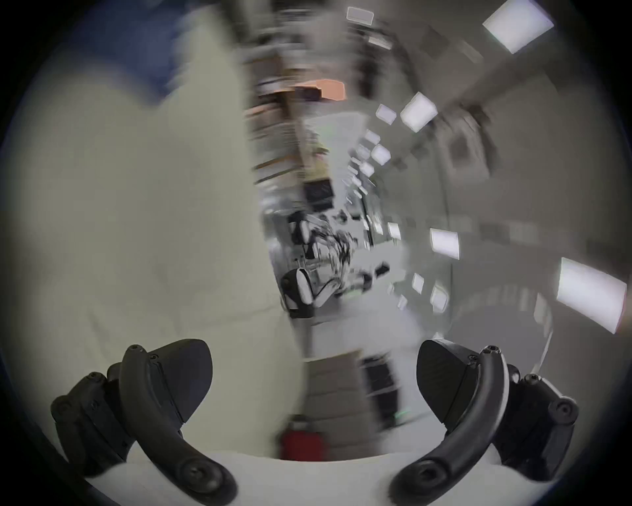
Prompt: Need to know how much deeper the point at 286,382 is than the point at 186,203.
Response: Around 26.9 centimeters, I think.

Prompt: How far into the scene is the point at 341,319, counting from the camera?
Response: 318.9 centimeters or so.

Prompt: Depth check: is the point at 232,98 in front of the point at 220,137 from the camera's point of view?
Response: no

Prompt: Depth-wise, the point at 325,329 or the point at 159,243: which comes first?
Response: The point at 159,243 is the nearer one.

